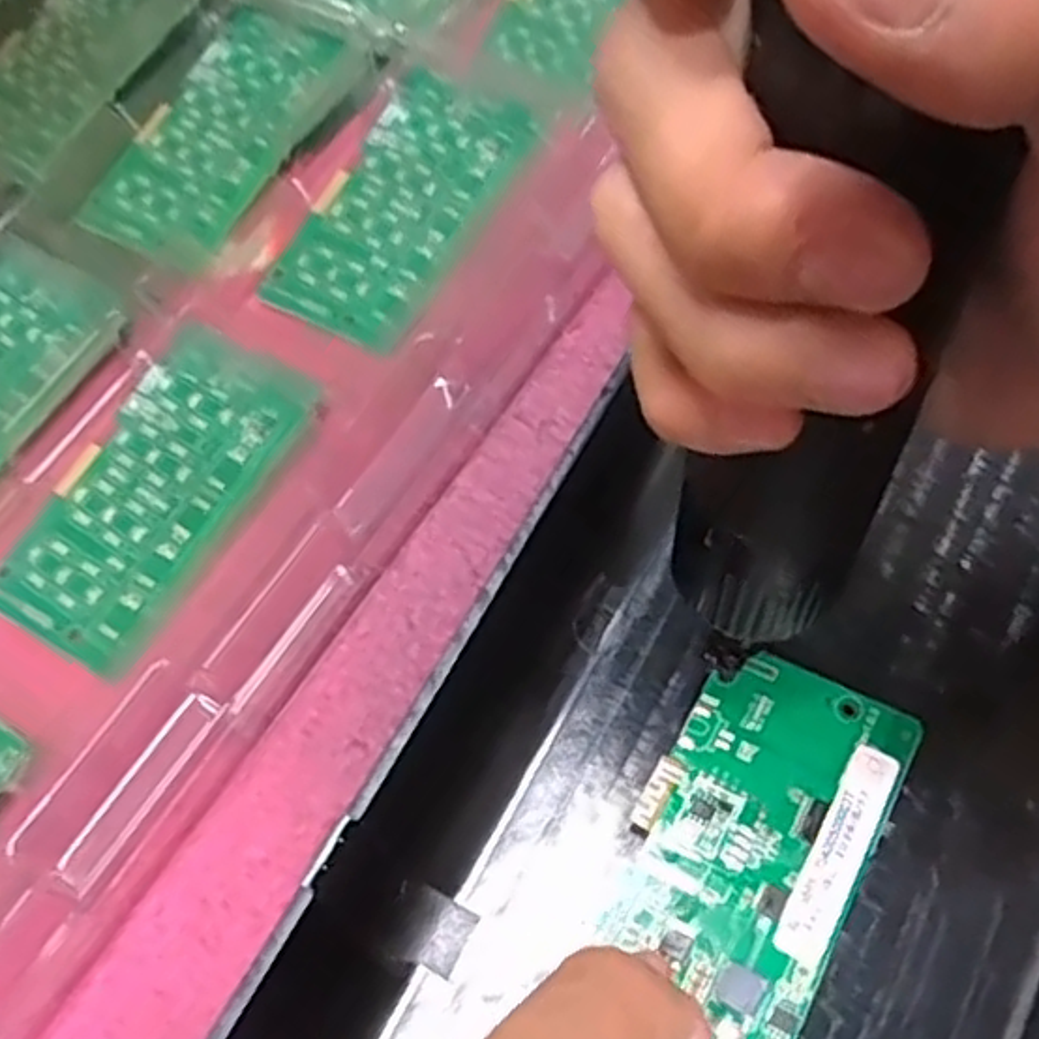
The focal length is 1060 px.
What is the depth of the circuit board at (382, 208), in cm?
31.0
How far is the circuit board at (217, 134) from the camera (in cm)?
33.0
